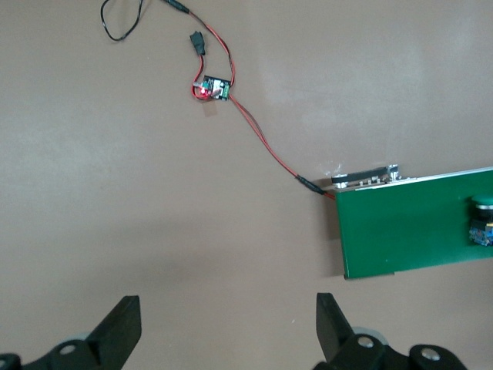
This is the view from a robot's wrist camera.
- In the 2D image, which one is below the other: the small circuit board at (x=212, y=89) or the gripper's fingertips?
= the gripper's fingertips
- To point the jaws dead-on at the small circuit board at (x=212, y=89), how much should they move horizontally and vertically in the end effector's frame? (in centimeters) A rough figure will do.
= 6 to the left, 21 up
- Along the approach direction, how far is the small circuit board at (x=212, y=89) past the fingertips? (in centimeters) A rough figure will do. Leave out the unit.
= 39
